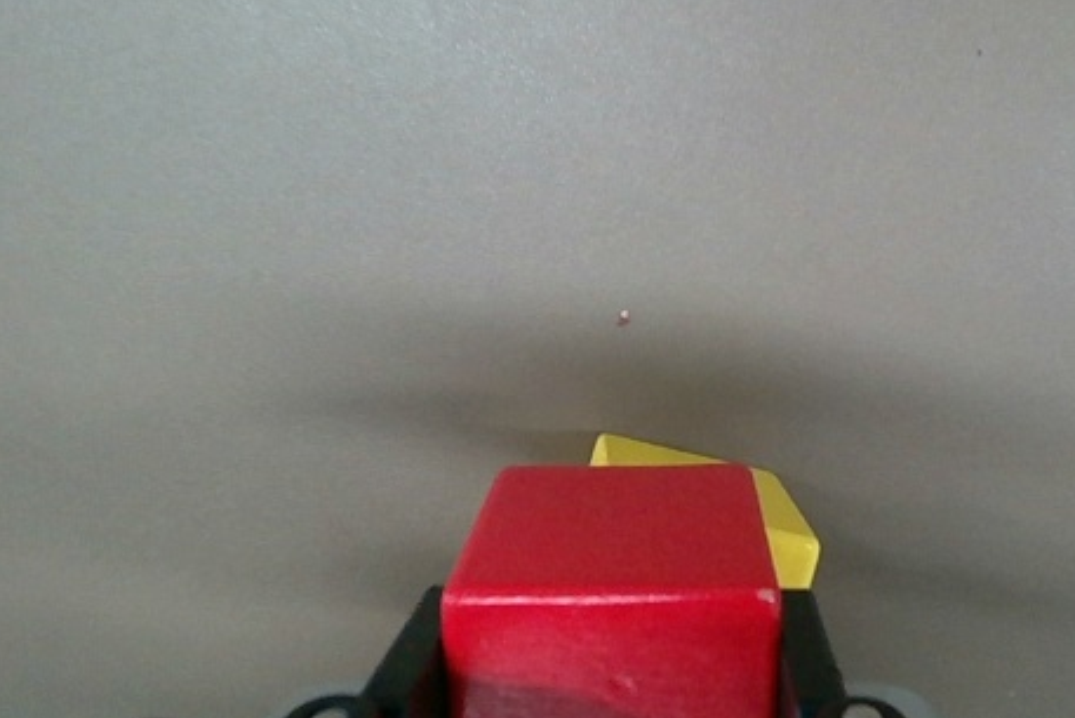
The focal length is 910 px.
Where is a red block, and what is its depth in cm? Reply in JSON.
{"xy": [612, 610], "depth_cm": 13.0}
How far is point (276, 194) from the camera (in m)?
0.221
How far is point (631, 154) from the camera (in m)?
0.229
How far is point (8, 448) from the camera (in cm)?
22.2
